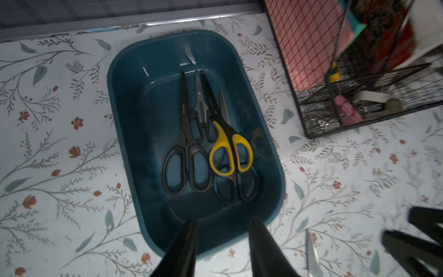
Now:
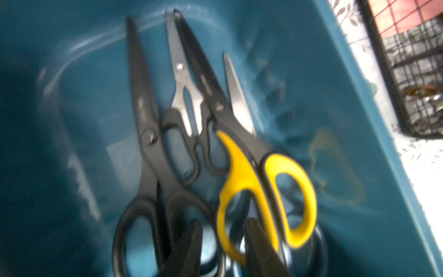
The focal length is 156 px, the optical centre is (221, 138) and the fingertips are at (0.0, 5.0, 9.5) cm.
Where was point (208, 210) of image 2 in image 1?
[206, 154]
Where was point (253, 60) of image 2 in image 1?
[232, 94]
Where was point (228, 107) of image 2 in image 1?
[219, 112]
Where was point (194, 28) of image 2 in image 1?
[208, 78]
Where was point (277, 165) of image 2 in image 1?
[238, 139]
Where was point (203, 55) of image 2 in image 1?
[210, 89]
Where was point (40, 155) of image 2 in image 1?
[139, 121]
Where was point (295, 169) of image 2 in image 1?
[245, 142]
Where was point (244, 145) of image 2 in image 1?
[225, 128]
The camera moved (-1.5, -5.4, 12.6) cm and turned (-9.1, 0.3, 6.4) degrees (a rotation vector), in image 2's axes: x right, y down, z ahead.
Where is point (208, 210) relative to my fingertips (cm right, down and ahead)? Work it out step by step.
In image 1: (206, 154)
Lens distortion: small
With the camera's turn undone = (206, 154) rotated by (9.1, -0.3, -6.4) degrees = (206, 131)
Disparity in y = 131 − 210 = -79 px
Pixels from centre = 131 − 138 = -7 px
Depth = (focal length × move down − pixels from centre × move ahead) ÷ disparity = (156 × (-5.4) − (-7) × 12.6) ÷ (-79) = (-842.4 − (-88.2)) ÷ (-79) = -754.2 ÷ (-79) = 9.5 cm
Right of the camera ≈ -0.8 cm
Down from the camera ≈ 4.2 cm
From the fingertips = (right, down, depth) − fingertips = (-0.8, 4.2, 9.5) − (0.0, 5.0, 9.5) = (-0.8, -0.8, 0.0) cm
Between the fingers? yes
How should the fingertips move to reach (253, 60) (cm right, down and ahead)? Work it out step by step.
In image 1: (232, 94)
Lens distortion: small
With the camera's turn undone = (232, 94) rotated by (9.1, -0.3, -6.4) degrees = (225, 65)
Disparity in x = 225 − 253 = -28 px
Pixels from centre = 225 − 221 = 4 px
Depth = (focal length × move right − pixels from centre × move ahead) ÷ disparity = (156 × (-1.5) − 4 × 12.6) ÷ (-28) = (-234 − 50.4) ÷ (-28) = -284.4 ÷ (-28) = 10.2 cm
Right of the camera ≈ 2.1 cm
Down from the camera ≈ -4.7 cm
From the fingertips = (right, down, depth) − fingertips = (2.1, -4.7, 10.2) − (0.0, 5.0, 9.5) = (2.1, -9.7, 0.7) cm
Between the fingers? no
